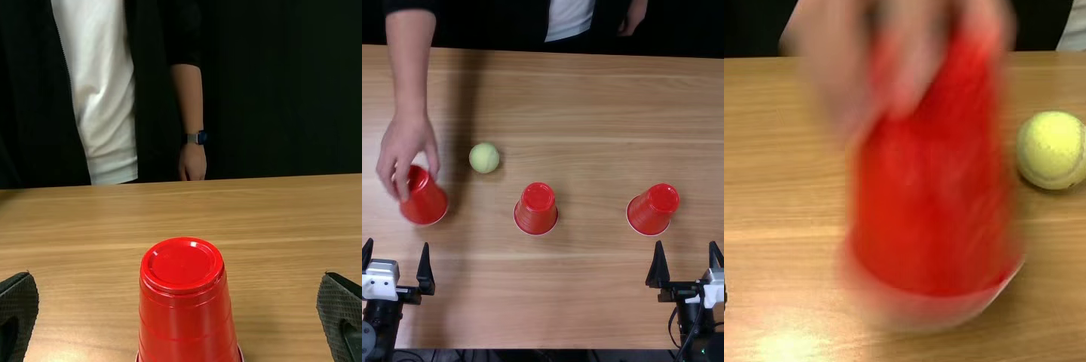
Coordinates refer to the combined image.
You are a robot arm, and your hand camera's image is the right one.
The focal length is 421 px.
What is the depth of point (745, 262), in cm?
28.3
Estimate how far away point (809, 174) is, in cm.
36.7
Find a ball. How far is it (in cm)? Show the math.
Location: (1055, 150)
Opposite edges: (1055, 110), (1055, 191)
Apparent span = 191 - 110 = 81 px
Actual span ~ 6.4 cm
Distance from the camera = focal length * actual span / apparent span = 421 * 6.4 / 81 = 33.3 cm
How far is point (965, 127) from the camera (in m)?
0.18
